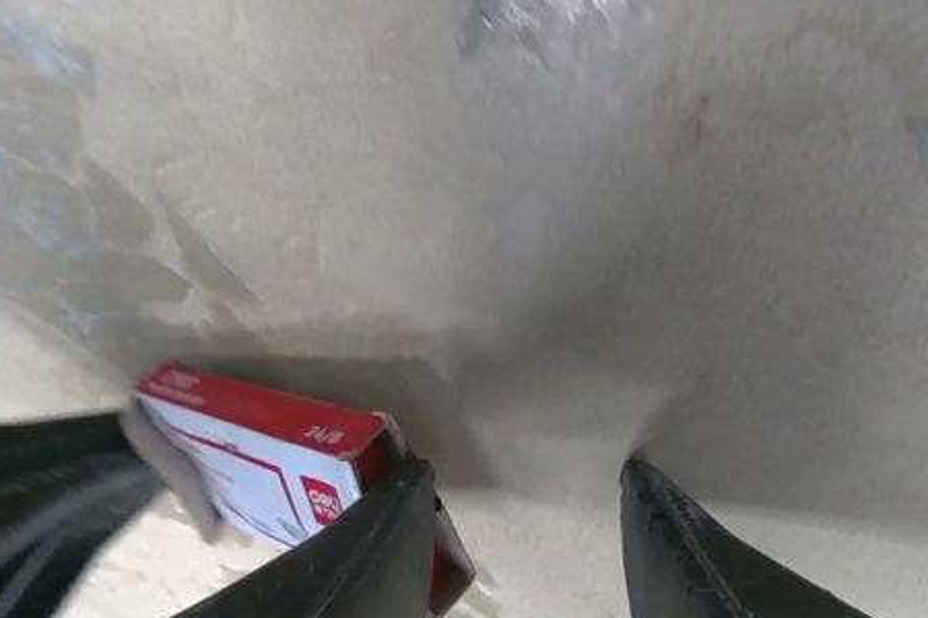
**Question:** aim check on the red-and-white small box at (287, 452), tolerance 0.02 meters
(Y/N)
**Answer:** N

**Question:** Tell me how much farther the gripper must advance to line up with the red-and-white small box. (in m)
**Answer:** Estimated 0.011 meters.

